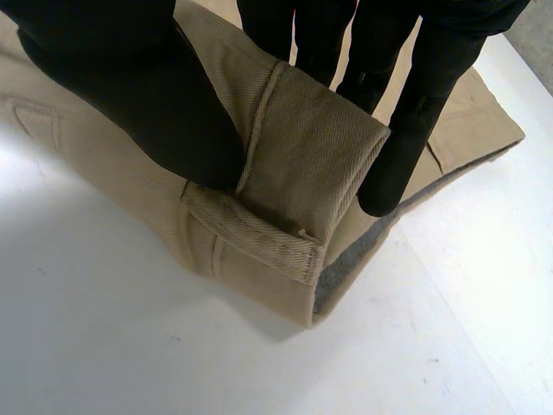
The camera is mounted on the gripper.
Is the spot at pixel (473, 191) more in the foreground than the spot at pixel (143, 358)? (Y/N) N
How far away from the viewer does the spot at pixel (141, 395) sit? roughly 10.7 cm
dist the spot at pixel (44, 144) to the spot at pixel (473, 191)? roughly 28.3 cm
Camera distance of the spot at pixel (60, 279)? roughly 11.0 cm
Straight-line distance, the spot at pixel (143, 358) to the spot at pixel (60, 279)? roughly 3.7 cm
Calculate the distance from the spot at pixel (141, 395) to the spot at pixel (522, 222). roughly 31.1 cm
